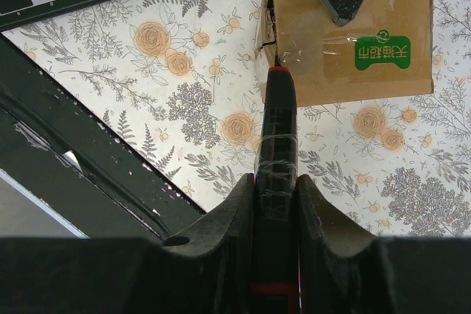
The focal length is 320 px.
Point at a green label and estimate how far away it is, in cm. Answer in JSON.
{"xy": [383, 48], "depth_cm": 22.9}
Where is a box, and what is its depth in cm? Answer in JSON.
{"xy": [363, 61], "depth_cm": 22.9}
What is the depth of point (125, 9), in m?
0.370
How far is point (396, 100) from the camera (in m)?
0.425
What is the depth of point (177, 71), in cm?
38.8
